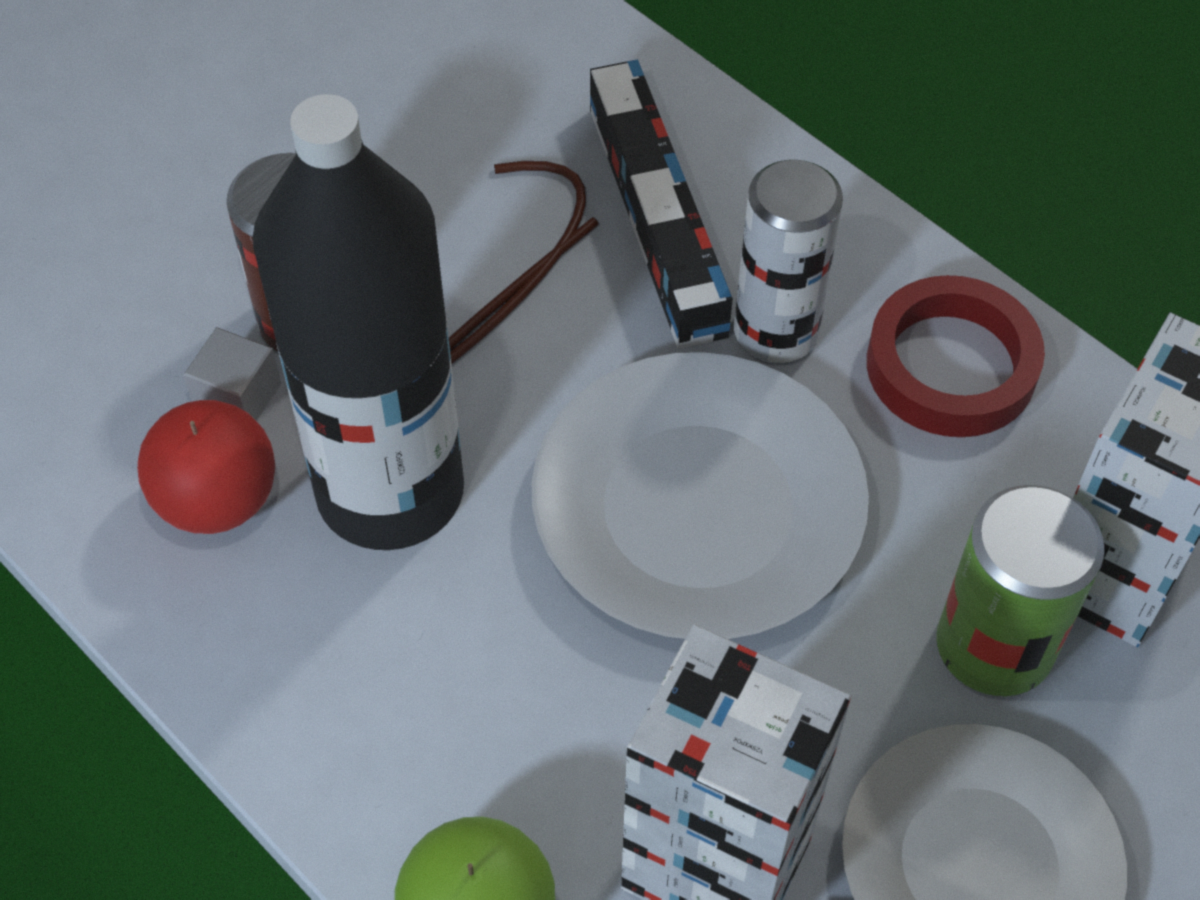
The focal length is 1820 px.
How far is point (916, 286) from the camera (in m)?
1.122
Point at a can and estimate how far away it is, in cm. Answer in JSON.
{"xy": [1018, 589], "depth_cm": 90.0}
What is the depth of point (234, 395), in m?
1.061
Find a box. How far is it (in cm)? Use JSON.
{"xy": [1146, 485], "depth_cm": 90.4}
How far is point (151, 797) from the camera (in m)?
1.891
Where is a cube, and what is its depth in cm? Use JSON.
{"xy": [233, 372], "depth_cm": 106.7}
